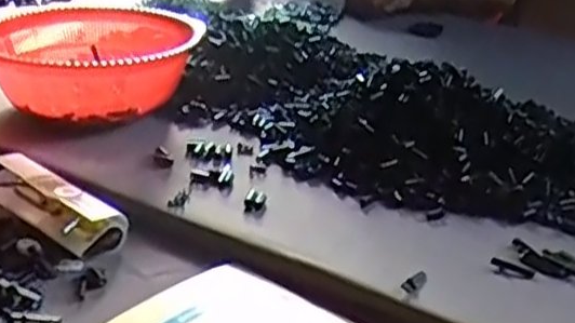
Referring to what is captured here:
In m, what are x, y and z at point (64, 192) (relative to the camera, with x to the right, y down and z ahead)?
(-0.191, 0.027, 0.658)

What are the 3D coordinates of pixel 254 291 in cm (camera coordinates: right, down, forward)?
(-2.5, 9.9, 58.5)

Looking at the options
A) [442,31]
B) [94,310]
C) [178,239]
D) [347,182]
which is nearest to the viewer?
[94,310]

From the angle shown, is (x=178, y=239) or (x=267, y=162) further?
(x=267, y=162)

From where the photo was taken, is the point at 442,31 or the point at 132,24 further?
the point at 442,31

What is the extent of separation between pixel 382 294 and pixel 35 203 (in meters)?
0.315

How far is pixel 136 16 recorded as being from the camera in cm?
99.4

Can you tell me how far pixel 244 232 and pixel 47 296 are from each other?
0.166 metres

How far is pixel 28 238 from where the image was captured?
64.2cm

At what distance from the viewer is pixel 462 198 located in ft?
2.345

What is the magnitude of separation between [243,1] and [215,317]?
0.965 m

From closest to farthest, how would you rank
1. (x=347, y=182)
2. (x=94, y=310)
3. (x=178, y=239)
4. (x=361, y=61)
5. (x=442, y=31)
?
(x=94, y=310)
(x=178, y=239)
(x=347, y=182)
(x=361, y=61)
(x=442, y=31)

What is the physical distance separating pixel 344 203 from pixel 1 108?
1.337 ft

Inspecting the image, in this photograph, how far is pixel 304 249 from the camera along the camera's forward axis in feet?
2.040

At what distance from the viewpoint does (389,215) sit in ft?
2.273

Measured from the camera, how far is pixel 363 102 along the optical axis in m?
0.811

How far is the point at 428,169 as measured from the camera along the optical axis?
732mm

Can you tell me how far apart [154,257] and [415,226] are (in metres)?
0.229

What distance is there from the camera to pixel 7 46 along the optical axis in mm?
897

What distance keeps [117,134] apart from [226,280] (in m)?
0.309

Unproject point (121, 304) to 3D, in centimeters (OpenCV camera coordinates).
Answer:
(-12.4, 10.7, 57.4)

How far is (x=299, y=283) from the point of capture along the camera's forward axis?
1.947 feet

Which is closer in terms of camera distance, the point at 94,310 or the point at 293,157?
the point at 94,310
